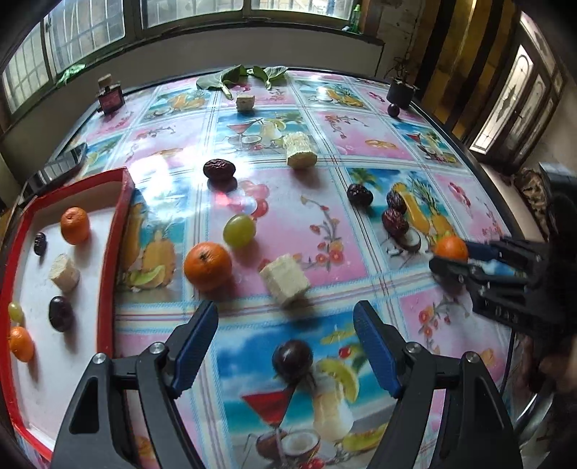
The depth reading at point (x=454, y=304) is 0.160 m.
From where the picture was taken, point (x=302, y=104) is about 0.310 m away.
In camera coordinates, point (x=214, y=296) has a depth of 0.150 m.
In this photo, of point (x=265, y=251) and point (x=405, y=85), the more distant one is point (x=405, y=85).
